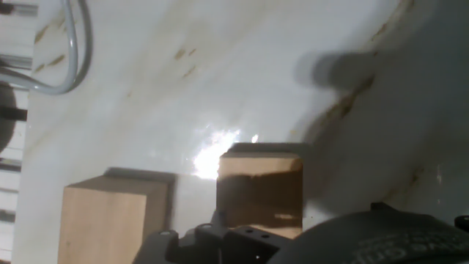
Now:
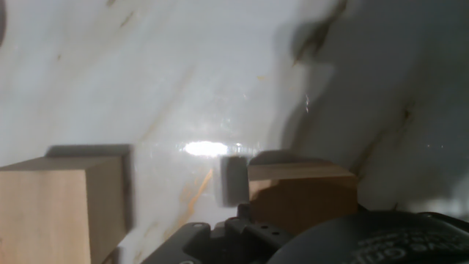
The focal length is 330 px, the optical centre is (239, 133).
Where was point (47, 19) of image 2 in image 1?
[124, 63]
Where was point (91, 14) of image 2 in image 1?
[161, 64]
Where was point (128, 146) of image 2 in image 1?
[174, 175]
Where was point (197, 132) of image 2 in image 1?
hidden
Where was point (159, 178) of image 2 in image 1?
[196, 205]
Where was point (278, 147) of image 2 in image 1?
hidden
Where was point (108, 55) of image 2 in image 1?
[169, 98]
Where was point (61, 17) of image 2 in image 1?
[136, 63]
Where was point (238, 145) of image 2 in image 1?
hidden
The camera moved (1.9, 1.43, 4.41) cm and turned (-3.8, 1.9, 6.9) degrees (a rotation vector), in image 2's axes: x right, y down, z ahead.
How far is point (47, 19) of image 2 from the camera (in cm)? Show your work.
Same point in image 1: (124, 63)
Lens distortion: small
With the camera's turn undone = (124, 63) rotated by (3.8, -1.9, -6.9) degrees = (101, 54)
Parallax in x = 101 - 47 = 54 px
Pixels from centre = 101 - 239 = -138 px
Depth = (focal length · move right - pixels from centre · move ahead) / parallax = (330 · 1.9 - (-138) · 4.41) / 54 = (627 - (-608.58)) / 54 = 1235.58 / 54 = 22.9 cm
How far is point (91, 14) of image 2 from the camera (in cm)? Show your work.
Same point in image 1: (161, 64)
Lens distortion: small
With the camera's turn undone = (161, 64) rotated by (3.8, -1.9, -6.9) degrees = (139, 51)
Parallax in x = 139 - 91 = 48 px
Pixels from centre = 139 - 239 = -100 px
Depth = (focal length · move right - pixels from centre · move ahead) / parallax = (330 · 1.9 - (-100) · 4.41) / 48 = (627 - (-441)) / 48 = 1068 / 48 = 22.2 cm
